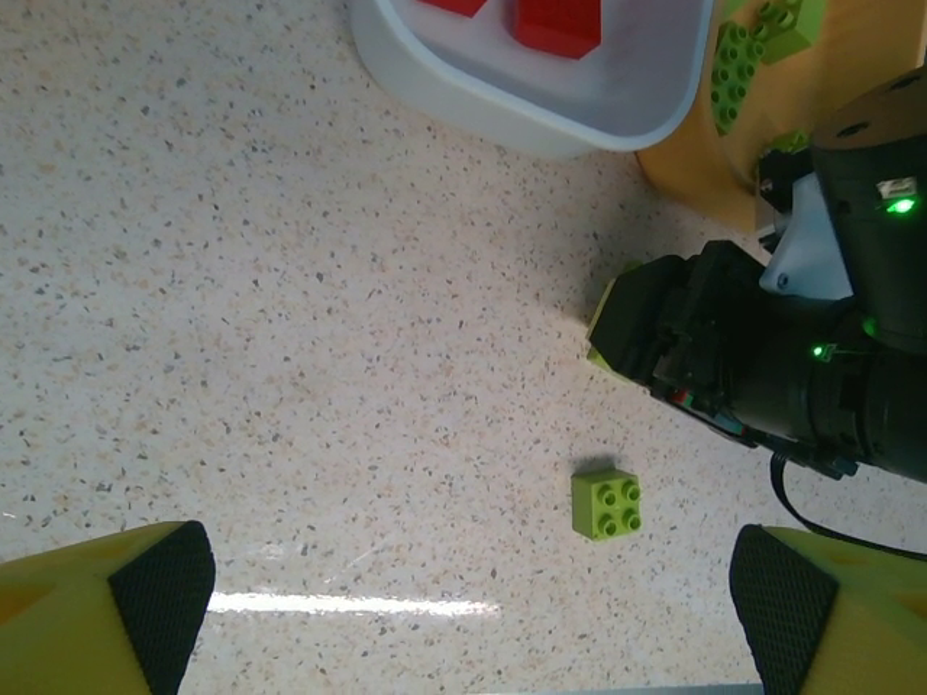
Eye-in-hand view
Side to side, the width of the green brick seen at (606, 495) is about 3.7 centimetres.
Along the camera's viewing axis, the white tray is 30.6 centimetres out.
